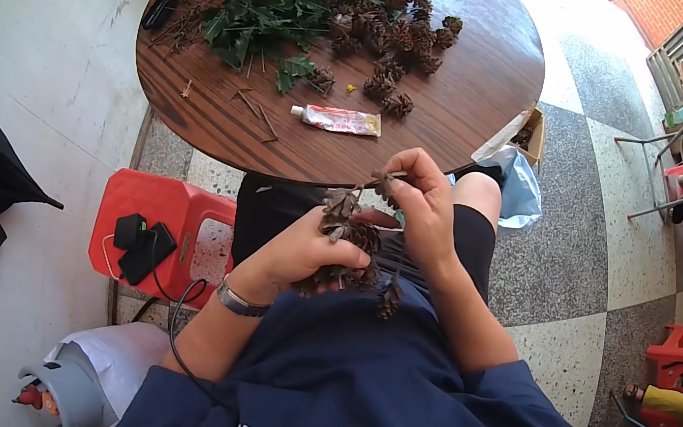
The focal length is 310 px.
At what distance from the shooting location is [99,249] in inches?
23.44

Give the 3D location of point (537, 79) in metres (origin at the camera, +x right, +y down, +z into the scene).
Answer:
(0.374, -0.250, 0.467)

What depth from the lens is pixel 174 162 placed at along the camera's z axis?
1.131 metres

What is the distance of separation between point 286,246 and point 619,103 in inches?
89.26

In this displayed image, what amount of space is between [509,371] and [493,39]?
56.8 cm

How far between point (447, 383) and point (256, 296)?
0.826 feet

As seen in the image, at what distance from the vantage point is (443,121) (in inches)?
17.05

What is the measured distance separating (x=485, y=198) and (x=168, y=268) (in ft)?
2.364

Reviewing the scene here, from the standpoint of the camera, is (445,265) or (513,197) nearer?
(445,265)

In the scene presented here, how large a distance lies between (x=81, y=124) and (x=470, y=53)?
3.652 feet

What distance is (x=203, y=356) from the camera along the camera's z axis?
321mm

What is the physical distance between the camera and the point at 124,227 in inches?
22.15

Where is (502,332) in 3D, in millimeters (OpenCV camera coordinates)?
(214, 158, 353)

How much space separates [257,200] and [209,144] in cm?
20.1

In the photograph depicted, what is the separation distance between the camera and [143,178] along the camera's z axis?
64.2 centimetres

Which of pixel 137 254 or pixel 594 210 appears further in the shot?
pixel 594 210

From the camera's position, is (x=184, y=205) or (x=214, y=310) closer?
(x=214, y=310)

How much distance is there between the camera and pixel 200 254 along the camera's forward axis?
1059mm

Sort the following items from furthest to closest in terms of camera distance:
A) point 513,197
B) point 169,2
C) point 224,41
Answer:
point 513,197 → point 169,2 → point 224,41

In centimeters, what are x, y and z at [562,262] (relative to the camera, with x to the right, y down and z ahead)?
(97.8, 22.5, 111.5)

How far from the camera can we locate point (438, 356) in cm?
34.2

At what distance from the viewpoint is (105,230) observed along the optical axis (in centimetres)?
60.7

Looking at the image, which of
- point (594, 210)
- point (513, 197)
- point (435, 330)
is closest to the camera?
point (435, 330)
